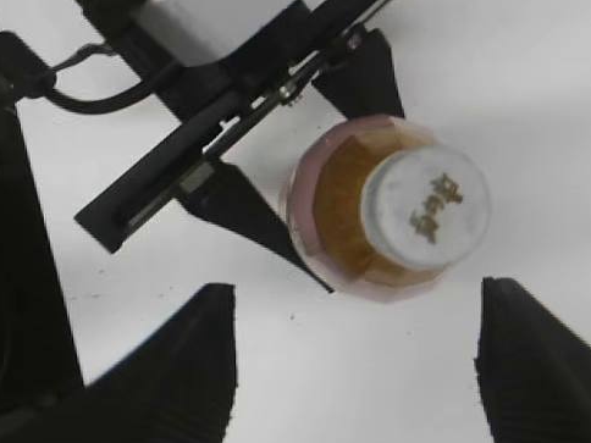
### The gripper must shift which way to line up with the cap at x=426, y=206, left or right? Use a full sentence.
Relative to the gripper, the cap at x=426, y=206 is on the right.

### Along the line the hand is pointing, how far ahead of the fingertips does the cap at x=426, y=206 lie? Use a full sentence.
The along-axis distance from the fingertips to the cap at x=426, y=206 works out to 2.5 cm.

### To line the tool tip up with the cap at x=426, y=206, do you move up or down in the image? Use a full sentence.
To be aimed dead at the cap at x=426, y=206, I should move in my camera view up.

